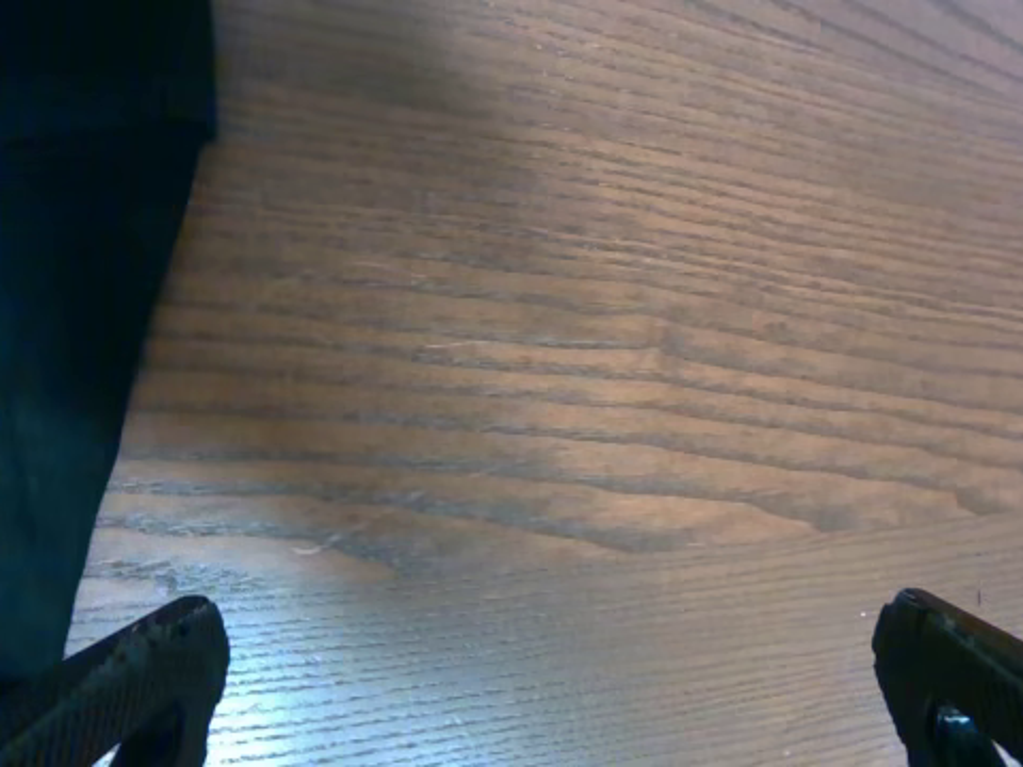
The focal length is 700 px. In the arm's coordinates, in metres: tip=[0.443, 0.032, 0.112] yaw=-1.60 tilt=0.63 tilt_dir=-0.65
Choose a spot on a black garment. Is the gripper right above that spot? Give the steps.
Black garment: pixel (39, 99)
Going straight down, the gripper lands at: (388, 512)
Gap right in the image ≈ -0.090 m
Gap up in the image ≈ 0.106 m
Image right, in the arm's axes = (cos(yaw), sin(yaw)) = (cos(-1.60), sin(-1.60)) = (-0.029, -1.000)
Image up, in the arm's axes = (-sin(yaw), cos(yaw)) = (1.000, -0.029)
Move = gap right × image right + gap up × image up = -0.090 × (-0.029, -1.000) + 0.106 × (1.000, -0.029) = (0.109, 0.087) m
New position = tip + move = (0.443, 0.032) + (0.109, 0.087) = (0.552, 0.119) m
Distance to move = √(0.109² + 0.087²) = 0.139 m
Lined up (within 0.02 m)? 0.139 ≥ 0.02, so no
